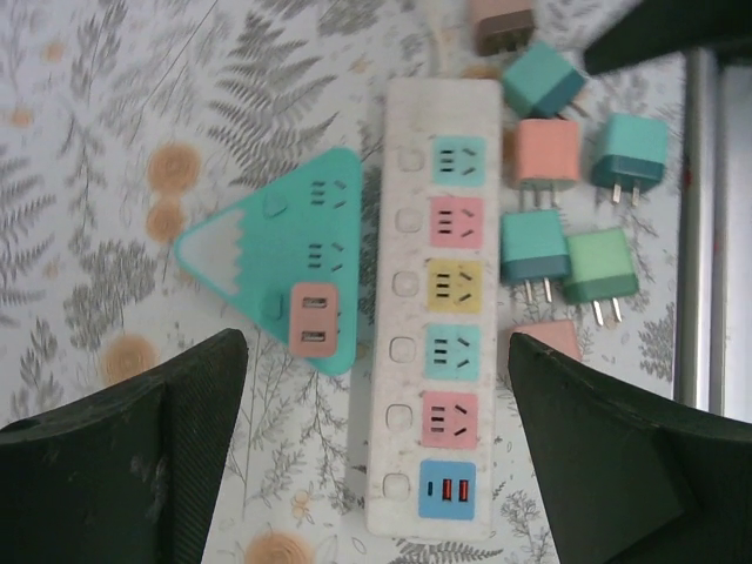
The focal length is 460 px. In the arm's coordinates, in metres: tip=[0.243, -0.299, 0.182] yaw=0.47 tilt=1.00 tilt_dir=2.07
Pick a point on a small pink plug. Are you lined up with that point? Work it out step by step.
Small pink plug: at (314, 321)
Where the gripper would land if it went straight down: (388, 342)
Error right in the picture ≈ -0.038 m
Error up in the picture ≈ 0.011 m
Picture right, in the arm's axes = (cos(yaw), sin(yaw)) = (cos(0.47), sin(0.47)) = (0.892, 0.453)
Picture up, in the arm's axes = (-sin(yaw), cos(yaw)) = (-0.453, 0.892)
Move = error right · picture right + error up · picture up = -0.038 · (0.892, 0.453) + 0.011 · (-0.453, 0.892) = (-0.039, -0.007) m
Goal = tip + move = (0.243, -0.299) + (-0.039, -0.007) = (0.204, -0.306) m
Distance to move = √((-0.039)² + (-0.007)²) = 0.040 m
Lined up (within 0.02 m)? 0.040 ≥ 0.02, so no
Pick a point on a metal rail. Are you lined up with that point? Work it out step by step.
Metal rail: at (702, 225)
Where the gripper would land if it went straight down: (388, 342)
Error right in the picture ≈ 0.223 m
Error up in the picture ≈ 0.084 m
Picture right, in the arm's axes = (cos(yaw), sin(yaw)) = (cos(0.47), sin(0.47)) = (0.892, 0.453)
Picture up, in the arm's axes = (-sin(yaw), cos(yaw)) = (-0.453, 0.892)
Move = error right · picture right + error up · picture up = 0.223 · (0.892, 0.453) + 0.084 · (-0.453, 0.892) = (0.161, 0.176) m
Goal = tip + move = (0.243, -0.299) + (0.161, 0.176) = (0.404, -0.123) m
Distance to move = √(0.161² + 0.176²) = 0.239 m
Lined up (within 0.02 m)? 0.239 ≥ 0.02, so no
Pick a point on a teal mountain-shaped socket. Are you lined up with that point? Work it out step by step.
Teal mountain-shaped socket: at (295, 247)
Where the gripper would land if it went straight down: (388, 342)
Error right in the picture ≈ -0.059 m
Error up in the picture ≈ 0.060 m
Picture right, in the arm's axes = (cos(yaw), sin(yaw)) = (cos(0.47), sin(0.47)) = (0.892, 0.453)
Picture up, in the arm's axes = (-sin(yaw), cos(yaw)) = (-0.453, 0.892)
Move = error right · picture right + error up · picture up = -0.059 · (0.892, 0.453) + 0.060 · (-0.453, 0.892) = (-0.080, 0.027) m
Goal = tip + move = (0.243, -0.299) + (-0.080, 0.027) = (0.163, -0.272) m
Distance to move = √((-0.080)² + 0.027²) = 0.084 m
Lined up (within 0.02 m)? 0.084 ≥ 0.02, so no
